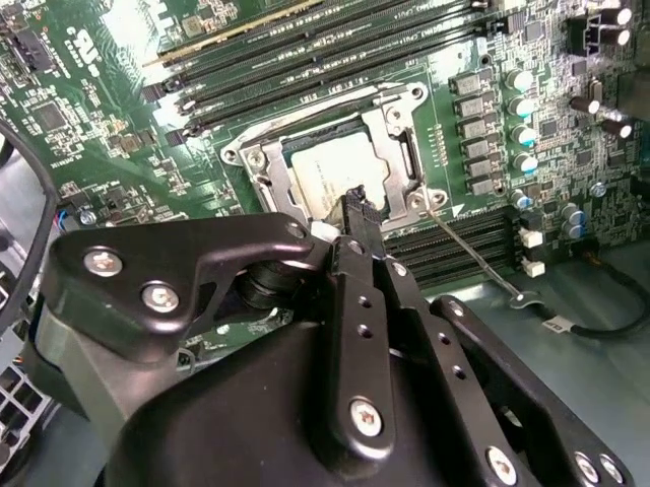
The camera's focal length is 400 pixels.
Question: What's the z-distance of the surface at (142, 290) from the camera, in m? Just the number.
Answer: 0.069

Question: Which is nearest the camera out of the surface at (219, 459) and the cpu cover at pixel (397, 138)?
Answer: surface at (219, 459)

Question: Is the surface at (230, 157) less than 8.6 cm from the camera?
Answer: No

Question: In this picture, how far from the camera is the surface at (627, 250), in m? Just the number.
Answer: 0.225

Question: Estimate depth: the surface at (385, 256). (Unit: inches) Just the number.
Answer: 5.3

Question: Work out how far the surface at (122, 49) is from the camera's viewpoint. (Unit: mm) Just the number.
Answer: 175

